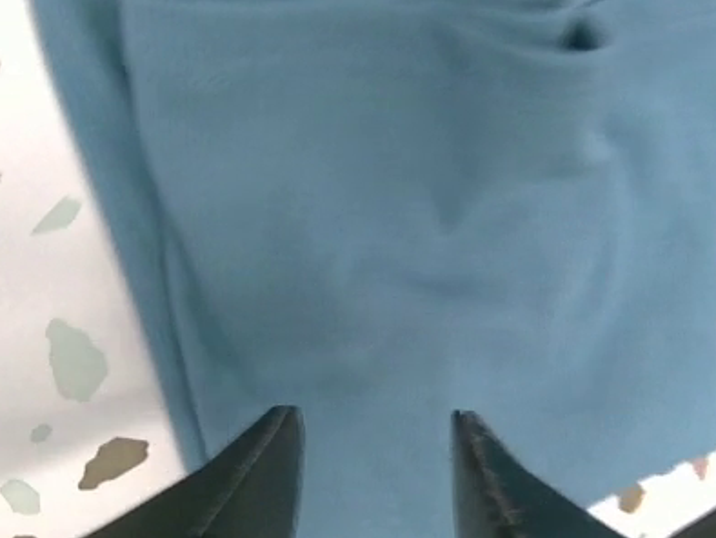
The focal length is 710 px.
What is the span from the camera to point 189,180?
0.17 m

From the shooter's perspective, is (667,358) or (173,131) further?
(667,358)

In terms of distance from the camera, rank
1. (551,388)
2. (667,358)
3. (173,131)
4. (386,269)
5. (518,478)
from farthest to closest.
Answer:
(667,358) > (551,388) > (386,269) > (173,131) > (518,478)

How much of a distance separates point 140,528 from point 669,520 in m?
0.28

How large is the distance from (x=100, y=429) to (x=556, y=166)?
0.14 metres

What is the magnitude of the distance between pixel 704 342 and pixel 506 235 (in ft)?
0.32

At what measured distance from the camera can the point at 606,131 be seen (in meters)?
0.21

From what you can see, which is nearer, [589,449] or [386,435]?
[386,435]

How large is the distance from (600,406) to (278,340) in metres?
0.11

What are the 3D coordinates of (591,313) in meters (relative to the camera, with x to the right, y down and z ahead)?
(0.075, 0.014, 0.220)

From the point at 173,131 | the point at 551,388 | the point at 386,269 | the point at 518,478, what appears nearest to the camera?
the point at 518,478

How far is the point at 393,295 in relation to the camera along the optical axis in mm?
193

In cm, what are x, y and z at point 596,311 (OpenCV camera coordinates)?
(7.7, 1.4, 22.1)

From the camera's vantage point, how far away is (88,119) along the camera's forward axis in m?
0.17

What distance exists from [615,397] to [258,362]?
4.84 inches

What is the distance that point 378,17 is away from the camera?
0.579 feet

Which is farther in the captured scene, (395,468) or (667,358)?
(667,358)

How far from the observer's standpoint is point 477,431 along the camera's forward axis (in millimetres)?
123

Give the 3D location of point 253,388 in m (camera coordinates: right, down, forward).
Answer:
(-0.027, 0.031, 0.187)

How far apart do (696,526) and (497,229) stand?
19.9 centimetres

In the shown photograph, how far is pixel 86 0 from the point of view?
15.9 centimetres

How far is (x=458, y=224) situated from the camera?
197 mm

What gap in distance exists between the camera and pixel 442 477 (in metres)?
0.21
